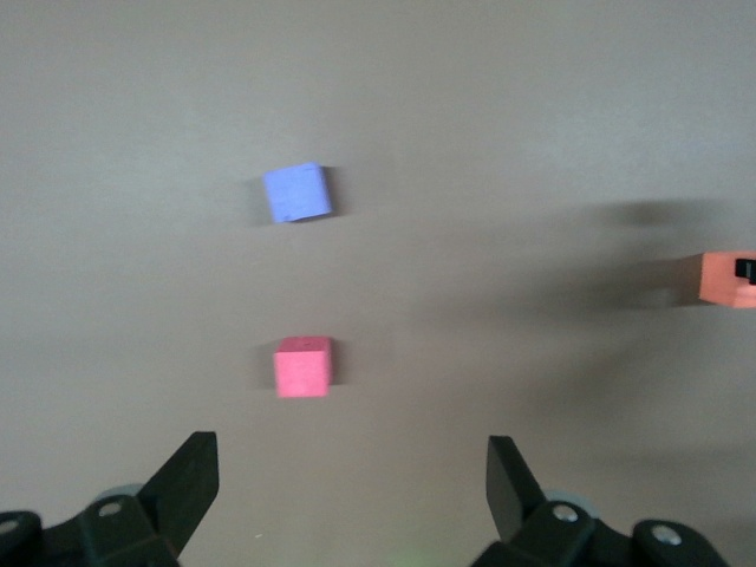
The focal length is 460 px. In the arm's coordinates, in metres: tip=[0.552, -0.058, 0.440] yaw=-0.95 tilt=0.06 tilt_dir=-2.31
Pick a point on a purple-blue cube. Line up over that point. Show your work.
Purple-blue cube: pixel (297, 191)
Going straight down, the gripper lands at: (369, 285)
Gap right in the picture ≈ -0.079 m
Gap up in the picture ≈ 0.119 m
Picture right, in the arm's axes = (cos(yaw), sin(yaw)) = (cos(-0.95), sin(-0.95)) = (0.582, -0.813)
Picture up, in the arm's axes = (-sin(yaw), cos(yaw)) = (0.813, 0.582)
Move = gap right × picture right + gap up × picture up = -0.079 × (0.582, -0.813) + 0.119 × (0.813, 0.582) = (0.051, 0.133) m
New position = tip + move = (0.552, -0.058) + (0.051, 0.133) = (0.603, 0.075) m
Length of the move = √(0.051² + 0.133²) = 0.142 m
Already lined up (within 0.02 m)? 0.142 ≥ 0.02, so no
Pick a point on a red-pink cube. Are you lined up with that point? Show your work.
Red-pink cube: pixel (304, 367)
Going straight down, the gripper lands at: (369, 285)
Gap right in the picture ≈ -0.083 m
Gap up in the picture ≈ -0.092 m
Picture right, in the arm's axes = (cos(yaw), sin(yaw)) = (cos(-0.95), sin(-0.95)) = (0.582, -0.813)
Picture up, in the arm's axes = (-sin(yaw), cos(yaw)) = (0.813, 0.582)
Move = gap right × picture right + gap up × picture up = -0.083 × (0.582, -0.813) + (-0.092) × (0.813, 0.582) = (-0.123, 0.014) m
New position = tip + move = (0.552, -0.058) + (-0.123, 0.014) = (0.429, -0.044) m
Length of the move = √((-0.123)² + 0.014²) = 0.124 m
Lined up (within 0.02 m)? 0.124 ≥ 0.02, so no
